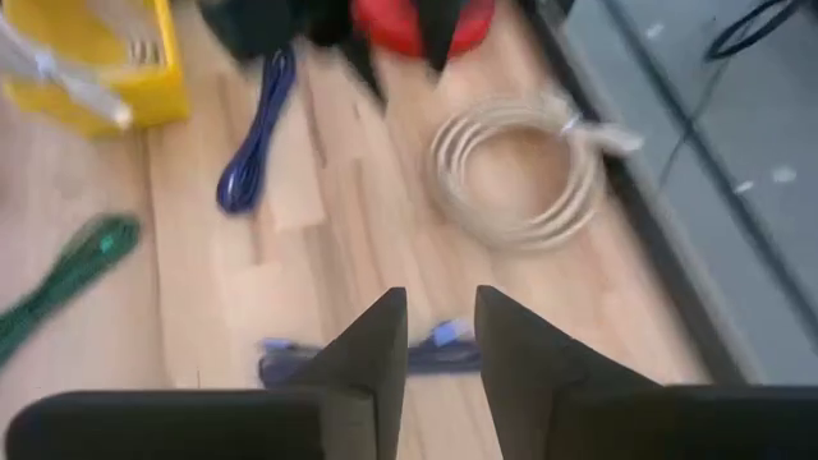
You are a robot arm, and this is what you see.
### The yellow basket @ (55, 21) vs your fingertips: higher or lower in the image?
higher

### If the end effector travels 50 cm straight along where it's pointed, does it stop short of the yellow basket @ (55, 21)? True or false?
false

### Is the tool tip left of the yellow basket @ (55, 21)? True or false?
false

